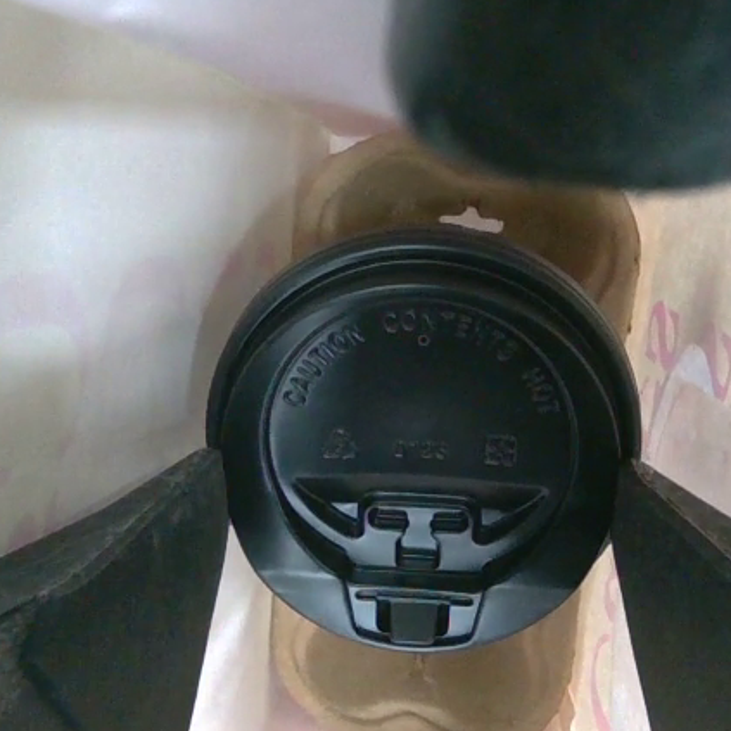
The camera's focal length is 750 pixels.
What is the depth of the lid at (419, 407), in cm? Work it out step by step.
True span ≈ 8.2 cm
Edges: (372, 238), (486, 642)
Apparent span = √((486 − 372)² + (642 − 238)²) = 420 px
Distance = focal length × true span / apparent span = 750 × 8.2 / 420 = 14.6 cm
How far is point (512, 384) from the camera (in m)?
0.135
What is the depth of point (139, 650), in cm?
10.0
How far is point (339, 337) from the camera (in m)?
0.135
